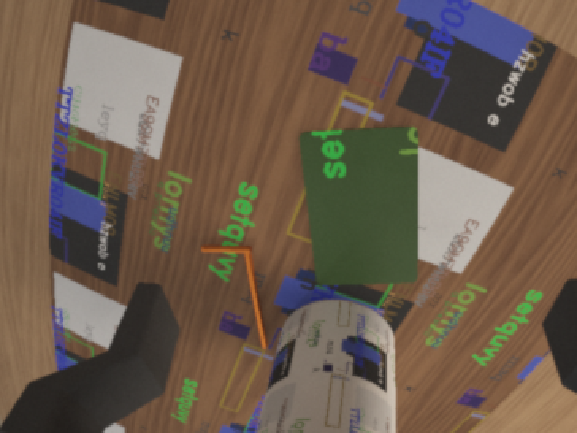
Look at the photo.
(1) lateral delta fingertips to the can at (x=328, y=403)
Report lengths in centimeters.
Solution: left 0.9
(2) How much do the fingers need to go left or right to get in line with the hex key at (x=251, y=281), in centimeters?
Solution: left 5.2
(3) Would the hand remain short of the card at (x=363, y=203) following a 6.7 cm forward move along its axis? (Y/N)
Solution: Y
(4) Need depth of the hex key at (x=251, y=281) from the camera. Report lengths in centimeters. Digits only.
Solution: 23.7
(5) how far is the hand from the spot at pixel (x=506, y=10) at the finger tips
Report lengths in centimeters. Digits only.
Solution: 13.8
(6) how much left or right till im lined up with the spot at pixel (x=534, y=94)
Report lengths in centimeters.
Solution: right 8.1
